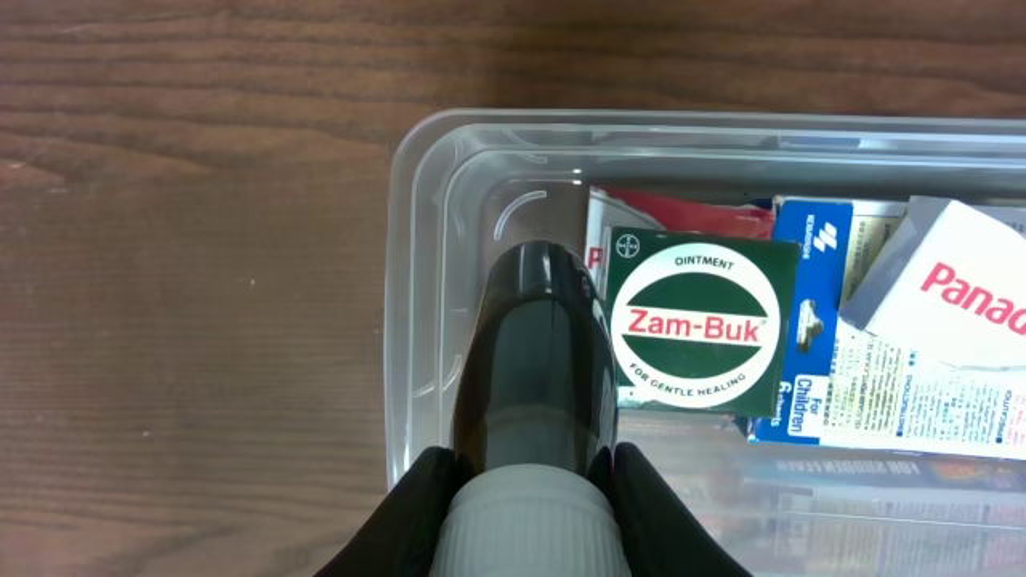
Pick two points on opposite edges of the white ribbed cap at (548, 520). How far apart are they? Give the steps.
Real size ≈ 2.4 cm
Endpoints: (446, 520), (613, 520)
Apparent size = 613 − 446 = 167 px
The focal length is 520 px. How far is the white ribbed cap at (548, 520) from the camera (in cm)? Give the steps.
Depth = focal length × real size / apparent size = 520 × 2.4 / 167 = 7.5 cm
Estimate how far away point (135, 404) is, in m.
0.264
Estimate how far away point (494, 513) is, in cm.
7.3
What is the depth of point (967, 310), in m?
0.173
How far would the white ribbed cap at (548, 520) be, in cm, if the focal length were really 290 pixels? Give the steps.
Depth = focal length × real size / apparent size = 290 × 2.4 / 167 = 4.2 cm
